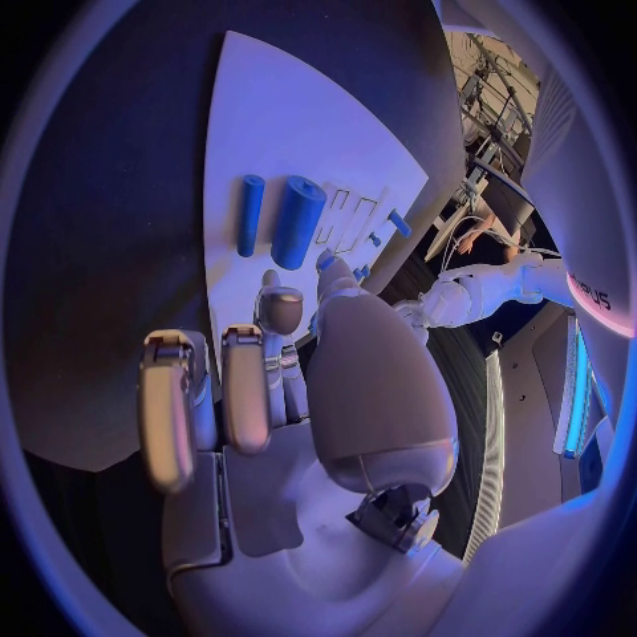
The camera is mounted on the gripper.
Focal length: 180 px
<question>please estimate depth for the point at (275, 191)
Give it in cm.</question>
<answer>I'd estimate 12.3 cm.</answer>
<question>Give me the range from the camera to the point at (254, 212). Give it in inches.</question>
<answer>I'd estimate 4.2 in.</answer>
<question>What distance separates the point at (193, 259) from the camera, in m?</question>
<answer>It's roughly 0.118 m from the lens.</answer>
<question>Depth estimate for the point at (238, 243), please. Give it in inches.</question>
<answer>The camera is 4.8 in from the point at (238, 243).</answer>
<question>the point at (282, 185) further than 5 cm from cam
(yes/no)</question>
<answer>yes</answer>
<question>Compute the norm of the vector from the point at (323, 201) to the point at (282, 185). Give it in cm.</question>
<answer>Roughly 3.5 cm.</answer>
